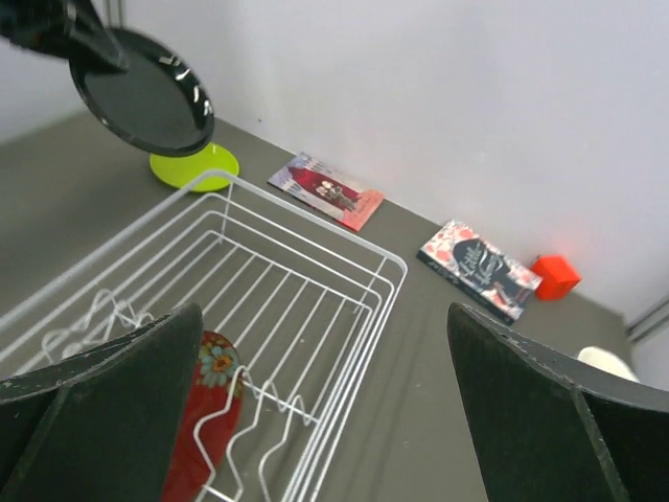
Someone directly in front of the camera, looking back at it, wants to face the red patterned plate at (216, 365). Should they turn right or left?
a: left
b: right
b: right

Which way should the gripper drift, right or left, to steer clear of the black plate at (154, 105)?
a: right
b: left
a: right

